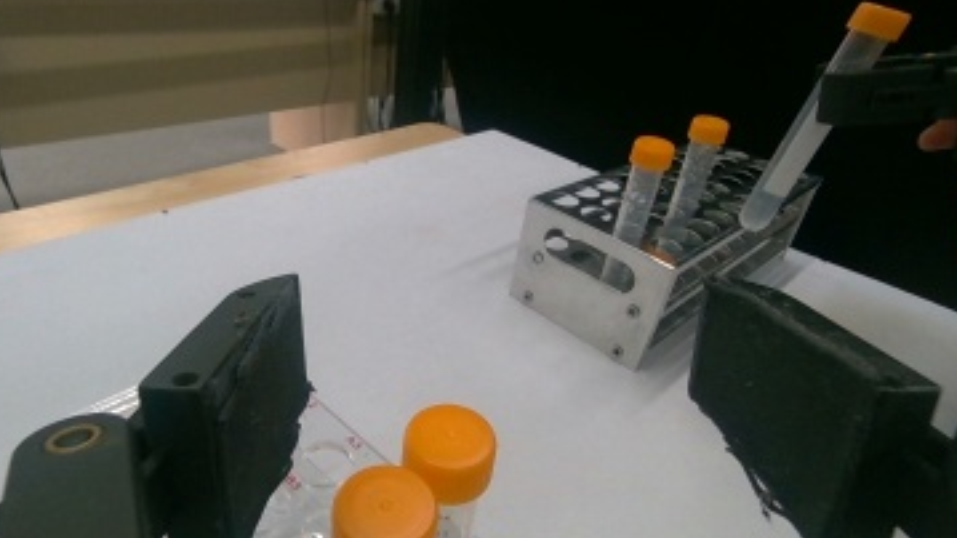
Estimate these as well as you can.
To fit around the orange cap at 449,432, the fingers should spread 2.0 centimeters.
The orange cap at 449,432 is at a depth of 12.9 centimeters.
